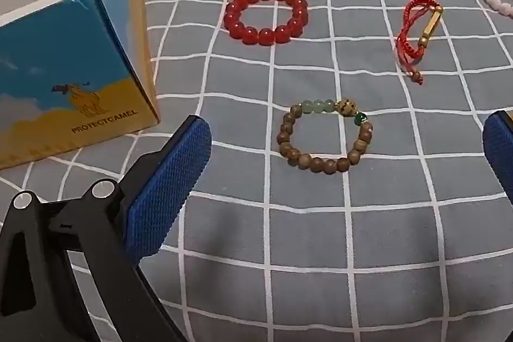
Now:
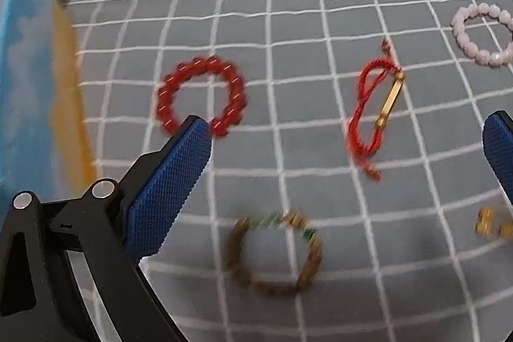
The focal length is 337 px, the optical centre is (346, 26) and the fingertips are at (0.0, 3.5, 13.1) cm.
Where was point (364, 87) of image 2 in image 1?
[409, 15]
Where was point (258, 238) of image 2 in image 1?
[310, 123]
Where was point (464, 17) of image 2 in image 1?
out of view
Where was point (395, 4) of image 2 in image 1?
out of view
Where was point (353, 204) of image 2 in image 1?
[400, 99]
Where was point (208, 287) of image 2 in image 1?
[255, 165]
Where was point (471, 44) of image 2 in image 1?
out of view
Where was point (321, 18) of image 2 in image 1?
out of view
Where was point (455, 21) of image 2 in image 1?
out of view
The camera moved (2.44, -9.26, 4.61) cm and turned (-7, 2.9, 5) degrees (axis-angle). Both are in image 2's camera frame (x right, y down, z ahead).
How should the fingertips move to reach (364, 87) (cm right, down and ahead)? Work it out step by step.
Same point in image 1: (409, 15)
Lens distortion: small
With the camera's turn undone = (409, 15) rotated by (7, -2.9, -5) degrees = (389, -31)
Disparity in y = -31 - 87 = -118 px
Pixels from centre = -31 - 26 = -57 px
Depth = (focal length * move down - pixels from centre * move ahead) / disparity = (337 * (-9.26) - (-57) * 4.61) / (-118) = (-3120.62 - (-262.77)) / (-118) = -2857.85 / (-118) = 24.2 cm
Right of the camera = (x - centre x) * depth / focal length = (364 - 346) * 24.2 / 337 = 1.3 cm
Down from the camera = (y - centre y) * depth / focal length = (87 - 26) * 24.2 / 337 = 4.4 cm
From the fingertips = (right, down, depth) - fingertips = (1.3, 4.4, 24.2) - (0.0, 3.5, 13.1) = (1.3, 0.9, 11.1) cm
Between the fingers? no
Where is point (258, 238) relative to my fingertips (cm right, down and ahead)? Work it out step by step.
Same point in image 1: (310, 123)
Lens distortion: too large to triangulate
Depth by eye ~ 17.3 cm
Right of the camera ~ -5.4 cm
Down from the camera ~ 13.1 cm
From the fingertips = (right, down, depth) - fingertips = (-5.4, 13.1, 17.3) - (0.0, 3.5, 13.1) = (-5.4, 9.6, 4.2) cm
Between the fingers? no
